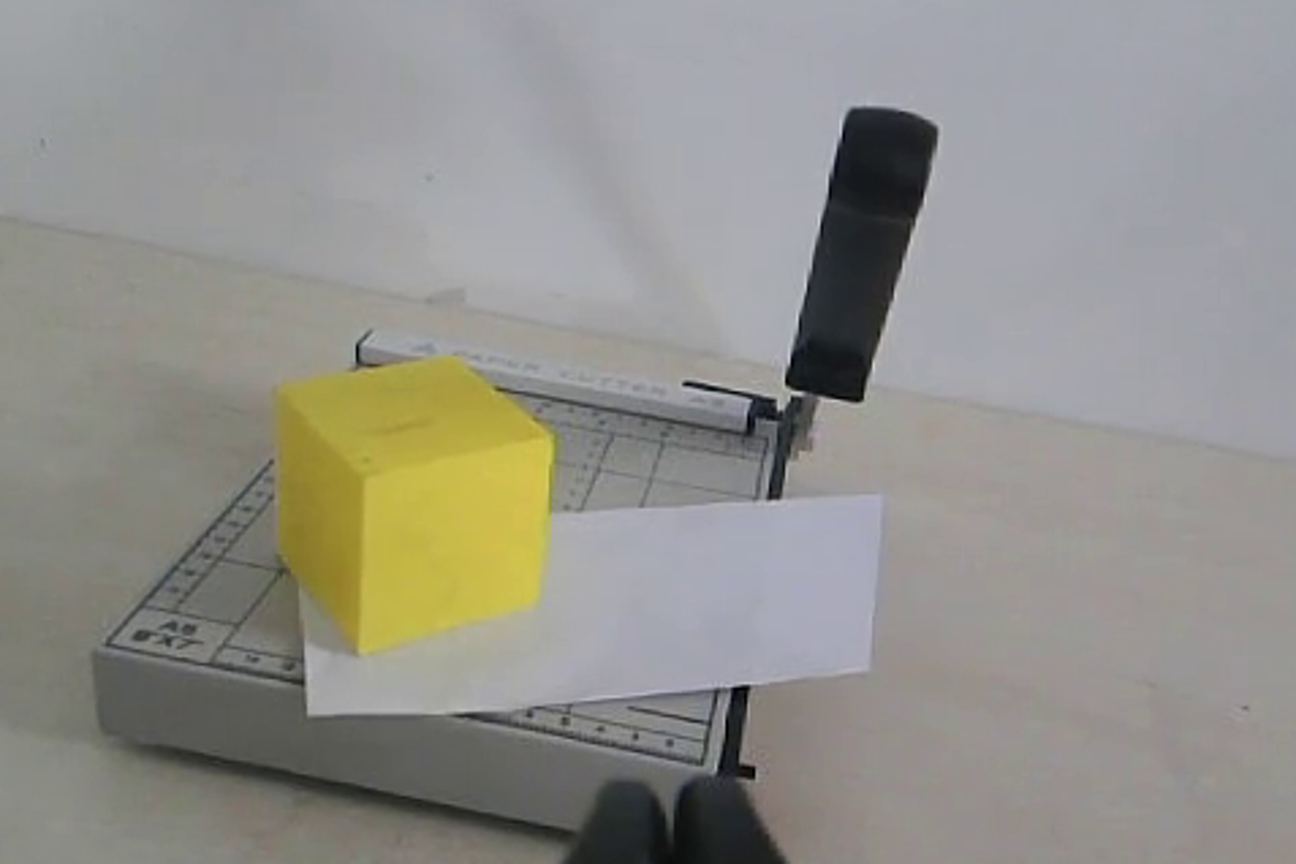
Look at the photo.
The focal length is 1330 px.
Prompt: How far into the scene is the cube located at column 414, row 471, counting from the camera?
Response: Close to 36.2 cm.

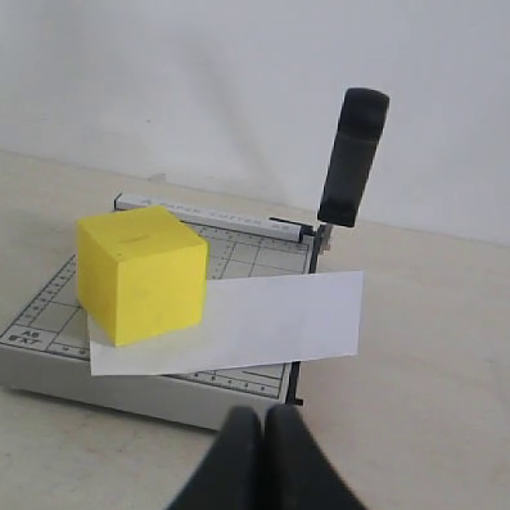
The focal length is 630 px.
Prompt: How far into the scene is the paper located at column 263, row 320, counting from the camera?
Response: Close to 42.7 cm.

